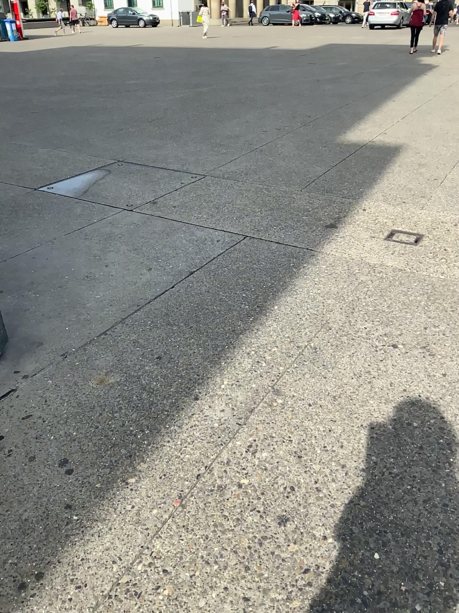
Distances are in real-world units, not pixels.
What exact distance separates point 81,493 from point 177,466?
35cm

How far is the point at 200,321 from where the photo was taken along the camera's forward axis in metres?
2.81

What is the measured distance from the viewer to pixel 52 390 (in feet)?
7.55

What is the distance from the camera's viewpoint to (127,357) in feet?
8.27

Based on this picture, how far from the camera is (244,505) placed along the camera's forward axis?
1.76 meters

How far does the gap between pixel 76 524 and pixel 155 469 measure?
1.08ft

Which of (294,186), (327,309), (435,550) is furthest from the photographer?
(294,186)

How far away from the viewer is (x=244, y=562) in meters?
1.58

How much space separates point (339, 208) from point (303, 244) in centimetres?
86

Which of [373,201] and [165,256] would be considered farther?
[373,201]

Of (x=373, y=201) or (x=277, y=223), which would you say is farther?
(x=373, y=201)

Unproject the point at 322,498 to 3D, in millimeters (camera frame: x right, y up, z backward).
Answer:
(329, -690, -1777)

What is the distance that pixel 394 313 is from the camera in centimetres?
285

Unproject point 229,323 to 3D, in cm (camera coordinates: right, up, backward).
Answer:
(1, -13, -278)

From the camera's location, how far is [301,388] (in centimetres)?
230

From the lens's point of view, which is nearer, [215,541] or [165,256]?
[215,541]

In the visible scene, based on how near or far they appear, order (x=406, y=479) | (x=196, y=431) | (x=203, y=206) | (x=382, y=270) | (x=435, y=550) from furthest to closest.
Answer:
(x=203, y=206) > (x=382, y=270) > (x=196, y=431) > (x=406, y=479) > (x=435, y=550)

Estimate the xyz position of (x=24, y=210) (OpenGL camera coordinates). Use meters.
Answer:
(-1.76, 0.77, -4.39)

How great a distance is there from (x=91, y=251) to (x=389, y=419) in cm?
240

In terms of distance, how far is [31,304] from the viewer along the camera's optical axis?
118 inches

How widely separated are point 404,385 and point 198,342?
1014mm

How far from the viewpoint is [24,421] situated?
2125 mm

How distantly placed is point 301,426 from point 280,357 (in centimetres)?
48
